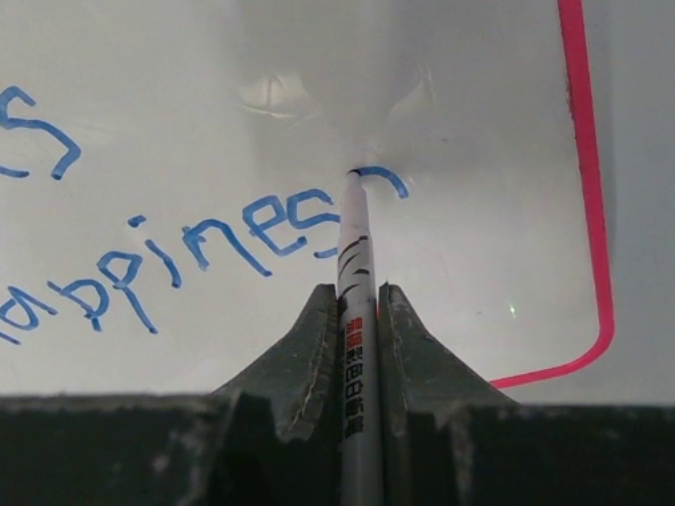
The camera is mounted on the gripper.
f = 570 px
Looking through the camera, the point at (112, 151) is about 18.1 centimetres away.
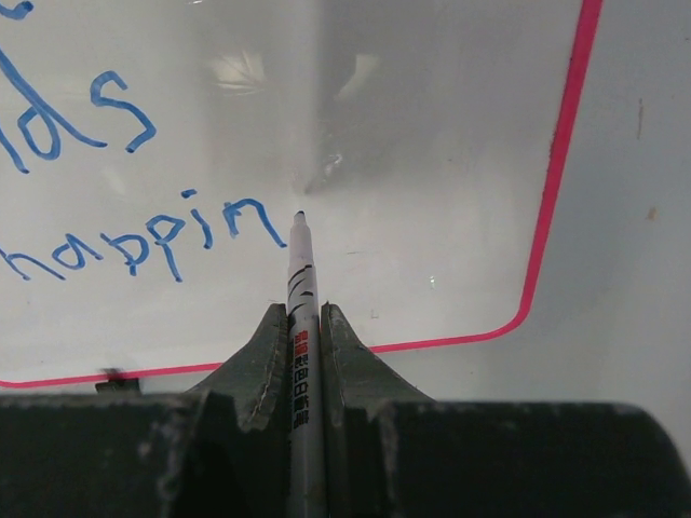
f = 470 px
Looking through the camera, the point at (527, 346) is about 30.2 centimetres away.
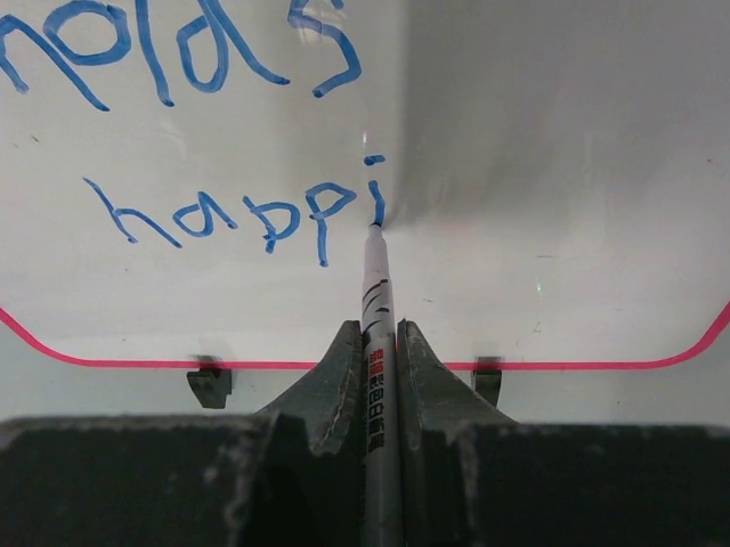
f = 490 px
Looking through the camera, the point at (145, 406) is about 30.8 centimetres away.
